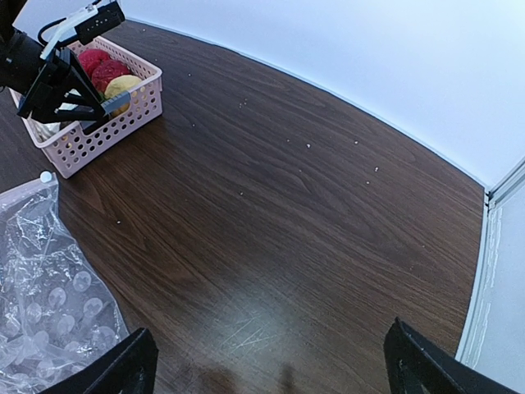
> If the camera stays put, does the basket located at (70, 149) need to go right or left to end up horizontally centred?
Right.
> How far should the basket located at (70, 149) move left/right, up/down and forward/back, in the camera's frame, to reach where the yellow toy fruit located at (125, 82) is?
Right 5.2cm, then up 10.9cm, then forward 5.1cm.
